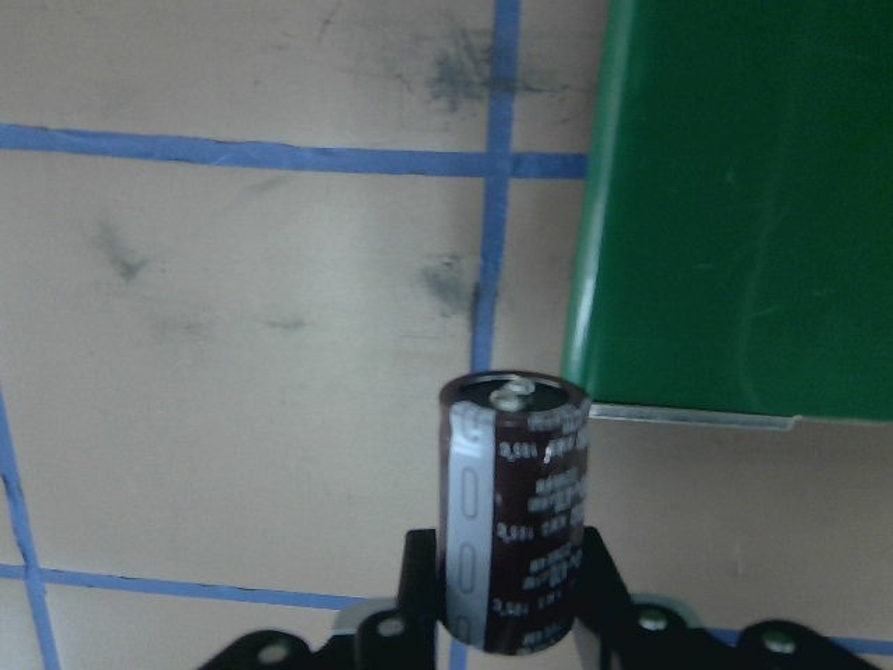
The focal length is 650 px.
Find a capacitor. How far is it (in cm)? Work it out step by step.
Position in the image: (512, 426)
Endpoints: (441, 512), (584, 513)
Span in the image = √((584 - 441)² + (513 - 512)²) = 143 px
Physical span ≈ 2.9 cm
Distance from the camera = focal length · physical span / span in the image = 650 · 2.9 / 143 = 13.2 cm
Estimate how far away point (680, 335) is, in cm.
21.8
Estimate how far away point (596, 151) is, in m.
0.203
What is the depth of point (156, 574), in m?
0.356
